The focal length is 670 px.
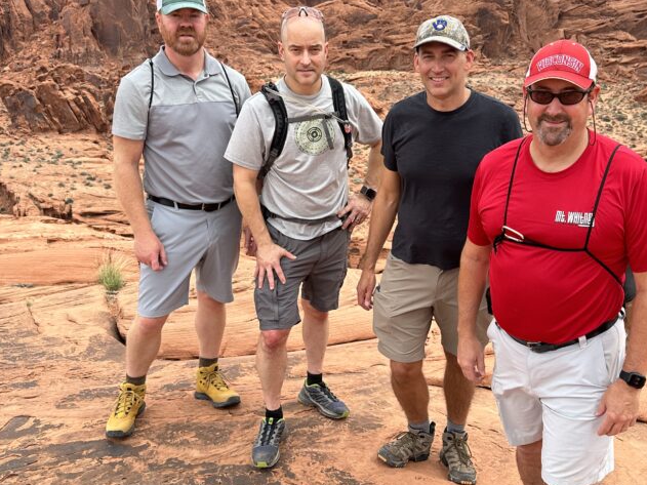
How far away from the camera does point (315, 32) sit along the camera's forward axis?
3.56 m

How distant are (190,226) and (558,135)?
91.2 inches

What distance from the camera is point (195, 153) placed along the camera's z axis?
391 cm

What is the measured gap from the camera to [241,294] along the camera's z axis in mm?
7016

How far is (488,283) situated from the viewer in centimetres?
308

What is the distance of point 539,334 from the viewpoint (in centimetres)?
262

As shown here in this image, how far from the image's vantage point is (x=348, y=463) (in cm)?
395

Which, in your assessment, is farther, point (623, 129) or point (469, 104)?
point (623, 129)

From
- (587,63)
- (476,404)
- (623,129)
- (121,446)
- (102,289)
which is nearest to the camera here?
(587,63)

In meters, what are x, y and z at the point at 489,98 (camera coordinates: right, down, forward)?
(0.88, -0.76, 3.46)

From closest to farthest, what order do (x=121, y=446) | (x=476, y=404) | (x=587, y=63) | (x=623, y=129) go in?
1. (x=587, y=63)
2. (x=121, y=446)
3. (x=476, y=404)
4. (x=623, y=129)

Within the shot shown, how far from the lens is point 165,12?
377 centimetres

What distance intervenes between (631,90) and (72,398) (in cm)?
3352

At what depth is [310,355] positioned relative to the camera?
178 inches

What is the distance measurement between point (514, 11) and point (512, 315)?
4123 centimetres

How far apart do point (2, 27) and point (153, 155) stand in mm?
39750

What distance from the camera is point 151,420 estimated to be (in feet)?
14.3

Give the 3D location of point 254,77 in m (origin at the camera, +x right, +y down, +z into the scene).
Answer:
(-3.29, -7.99, 32.45)

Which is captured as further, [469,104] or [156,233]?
[156,233]

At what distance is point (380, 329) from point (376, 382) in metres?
1.55

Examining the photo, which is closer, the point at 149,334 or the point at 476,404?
the point at 149,334

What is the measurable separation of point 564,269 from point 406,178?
3.97 ft

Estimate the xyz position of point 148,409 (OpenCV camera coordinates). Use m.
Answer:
(-1.16, 1.11, 4.50)
